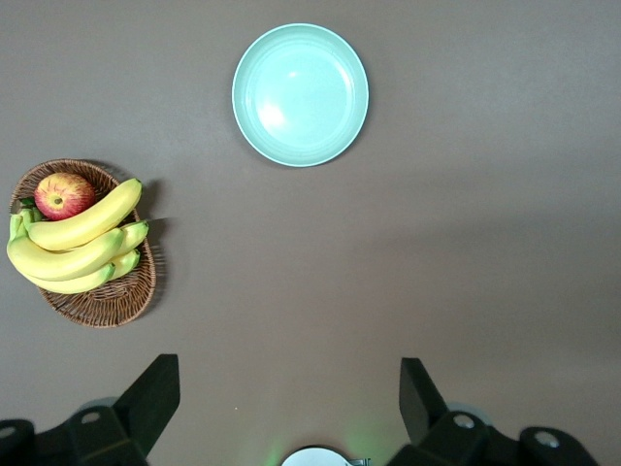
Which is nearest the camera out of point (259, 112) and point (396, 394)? Point (259, 112)
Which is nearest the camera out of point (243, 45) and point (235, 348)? Point (243, 45)
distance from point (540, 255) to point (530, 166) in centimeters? Around 15.0 centimeters
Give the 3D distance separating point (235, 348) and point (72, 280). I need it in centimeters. Around 27.9 centimeters
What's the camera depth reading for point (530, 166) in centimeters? Around 58.6 centimeters
